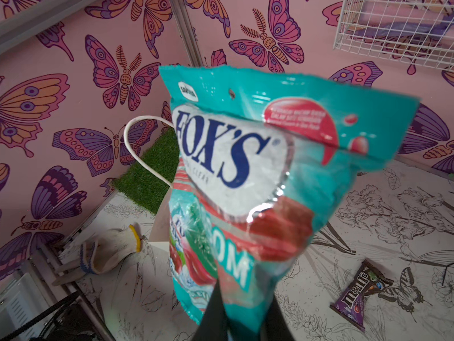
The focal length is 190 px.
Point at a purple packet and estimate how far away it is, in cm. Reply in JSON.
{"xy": [369, 282], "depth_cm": 38.0}
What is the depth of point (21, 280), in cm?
51.0
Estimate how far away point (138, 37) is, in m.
0.551
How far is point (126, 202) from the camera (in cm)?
58.7
